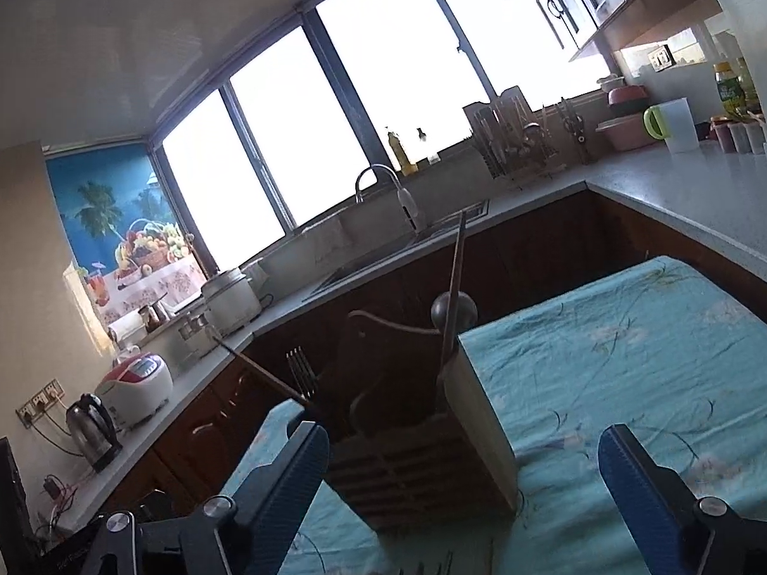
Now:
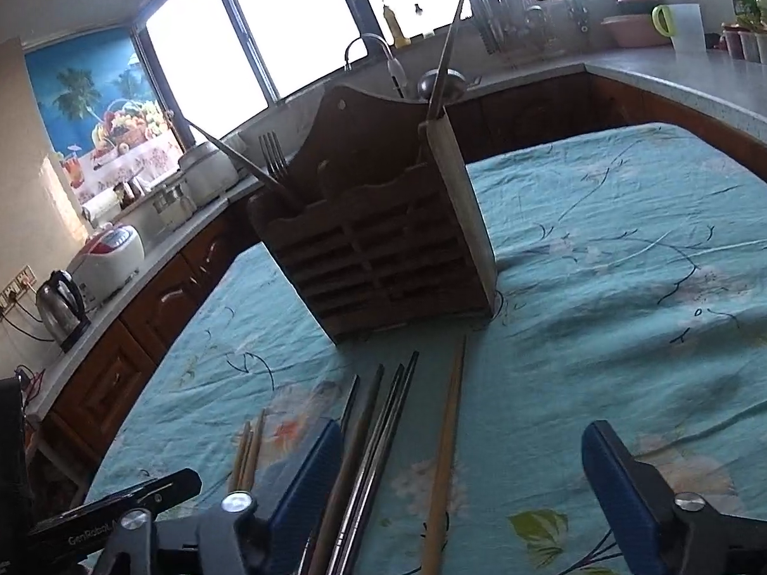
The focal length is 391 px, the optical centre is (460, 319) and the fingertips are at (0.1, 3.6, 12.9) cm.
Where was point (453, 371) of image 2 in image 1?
[483, 570]
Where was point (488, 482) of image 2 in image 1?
out of view
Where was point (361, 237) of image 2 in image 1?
[394, 466]
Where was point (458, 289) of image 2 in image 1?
[483, 501]
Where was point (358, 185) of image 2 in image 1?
[387, 429]
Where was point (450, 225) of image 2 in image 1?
[472, 460]
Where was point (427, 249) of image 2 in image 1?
[453, 475]
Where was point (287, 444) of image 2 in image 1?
out of view
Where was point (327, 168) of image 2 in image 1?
[357, 406]
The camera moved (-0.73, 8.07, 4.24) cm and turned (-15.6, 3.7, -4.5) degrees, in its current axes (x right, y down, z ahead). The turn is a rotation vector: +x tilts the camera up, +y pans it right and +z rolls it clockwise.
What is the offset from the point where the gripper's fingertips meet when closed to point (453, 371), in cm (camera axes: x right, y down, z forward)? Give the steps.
In image 1: (483, 570)
Lens distortion: too large to triangulate
Estimated depth ≈ 24.2 cm
Right of the camera = (x - centre x) · depth / focal length = (453 - 460) · 24.2 / 391 = -0.4 cm
Down from the camera = (y - centre y) · depth / focal length = (371 - 319) · 24.2 / 391 = 3.2 cm
From the fingertips = (right, down, depth) - fingertips = (-0.4, 3.2, 24.2) - (0.1, 3.6, 12.9) = (-0.5, -0.4, 11.3) cm
If I closed now, would that point be between the fingertips? no
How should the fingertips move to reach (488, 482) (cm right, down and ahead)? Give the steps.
In image 1: out of view, so can't triangulate
Estimated depth ≈ 17.8 cm
Right of the camera ≈ 1.4 cm
Down from the camera ≈ 7.9 cm
From the fingertips = (right, down, depth) - fingertips = (1.4, 7.9, 17.8) - (0.1, 3.6, 12.9) = (1.3, 4.3, 4.9) cm
If I closed now, would that point be between the fingertips? no
